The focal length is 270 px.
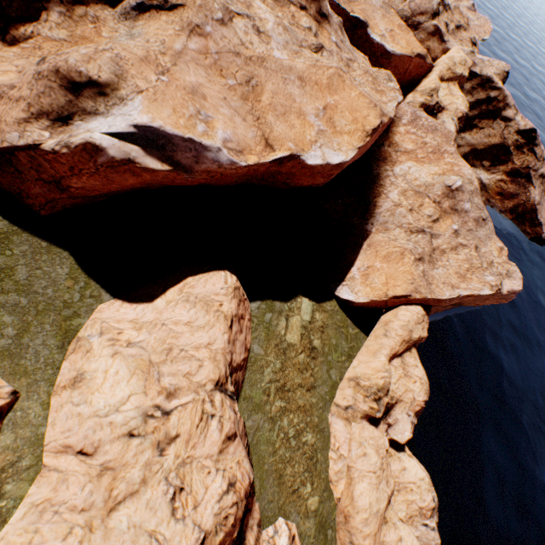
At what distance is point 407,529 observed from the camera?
20109mm

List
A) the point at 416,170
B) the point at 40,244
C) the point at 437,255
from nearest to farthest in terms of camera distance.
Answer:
1. the point at 40,244
2. the point at 437,255
3. the point at 416,170

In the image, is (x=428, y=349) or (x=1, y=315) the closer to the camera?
(x=1, y=315)

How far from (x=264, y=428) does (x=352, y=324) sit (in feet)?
43.9

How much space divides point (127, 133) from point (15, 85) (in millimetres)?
5190

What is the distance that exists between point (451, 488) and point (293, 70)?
3988cm

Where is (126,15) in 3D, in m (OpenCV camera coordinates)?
(-8.95, -15.74, 16.70)

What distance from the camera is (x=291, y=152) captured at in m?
17.6

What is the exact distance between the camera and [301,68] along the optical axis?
859 inches

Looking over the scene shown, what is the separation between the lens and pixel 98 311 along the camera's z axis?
47.5ft

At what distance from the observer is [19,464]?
35.2ft

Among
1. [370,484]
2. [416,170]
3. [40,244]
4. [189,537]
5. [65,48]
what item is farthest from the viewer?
[416,170]

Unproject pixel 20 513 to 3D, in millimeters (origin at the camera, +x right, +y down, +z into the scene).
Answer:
(-9266, 8828, 10000)

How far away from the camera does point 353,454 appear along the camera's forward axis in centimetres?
2031

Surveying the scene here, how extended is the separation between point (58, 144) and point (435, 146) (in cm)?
4008

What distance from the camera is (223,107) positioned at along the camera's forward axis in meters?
17.1

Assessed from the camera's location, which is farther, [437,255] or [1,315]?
[437,255]

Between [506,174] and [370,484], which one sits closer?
[370,484]

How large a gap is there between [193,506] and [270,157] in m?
18.3

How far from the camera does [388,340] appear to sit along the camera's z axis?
78.2 ft

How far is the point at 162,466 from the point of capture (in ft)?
38.8

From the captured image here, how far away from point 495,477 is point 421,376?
16332 millimetres

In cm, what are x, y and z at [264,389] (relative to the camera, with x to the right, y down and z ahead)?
(-57, 818, 1905)
